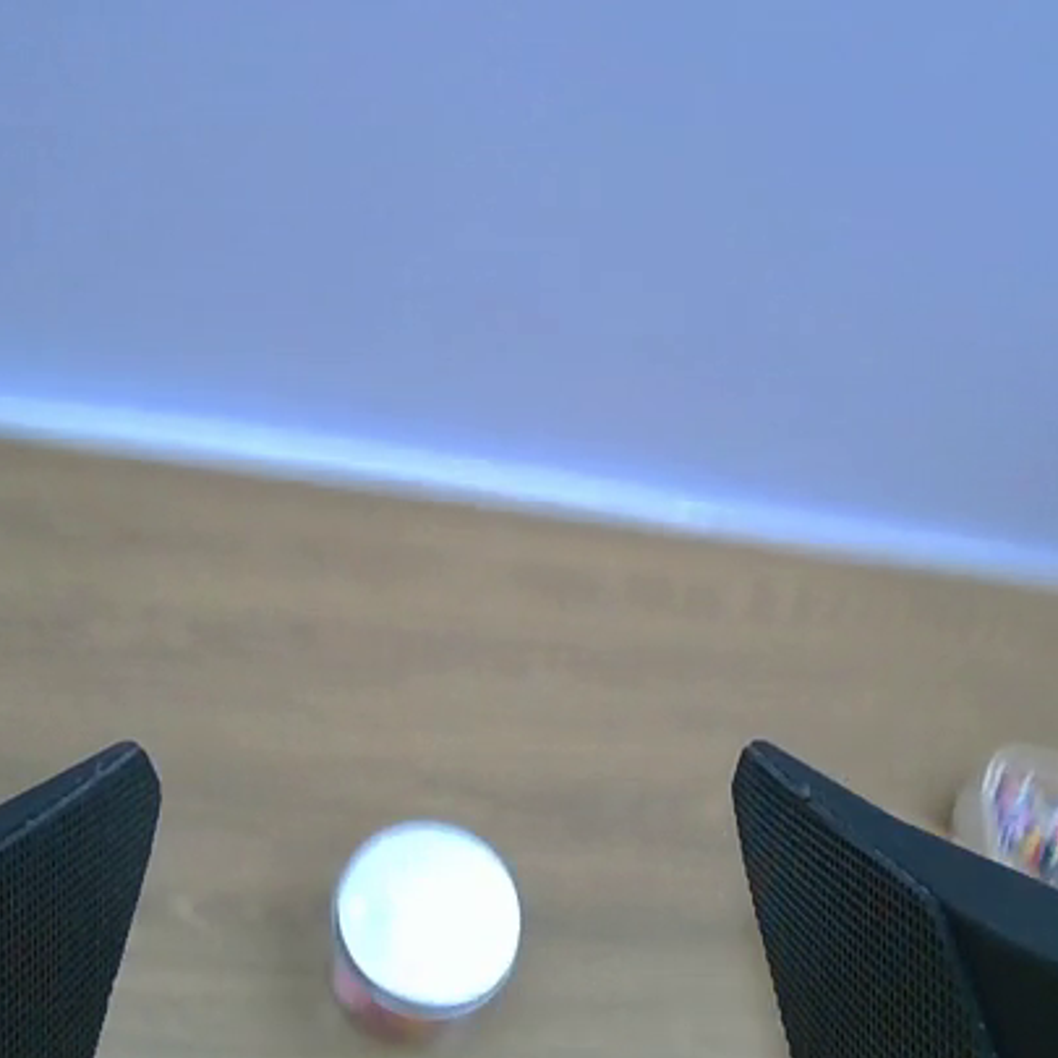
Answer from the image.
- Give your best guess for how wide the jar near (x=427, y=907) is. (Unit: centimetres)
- Roughly 8.2 cm
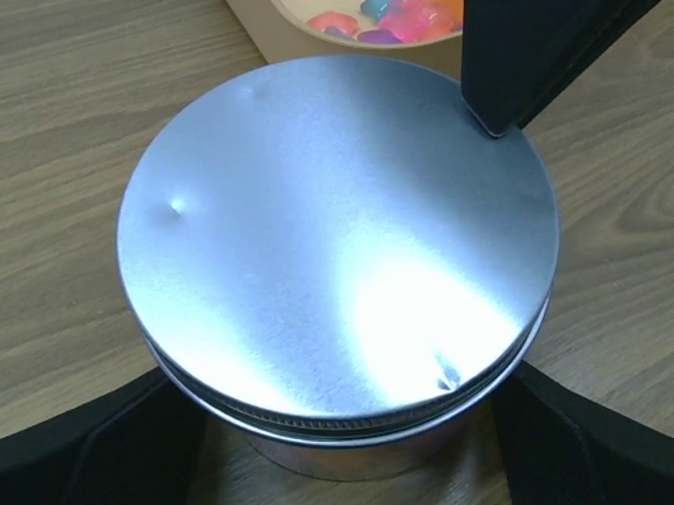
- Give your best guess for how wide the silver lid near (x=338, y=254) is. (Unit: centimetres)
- Roughly 7.8 cm
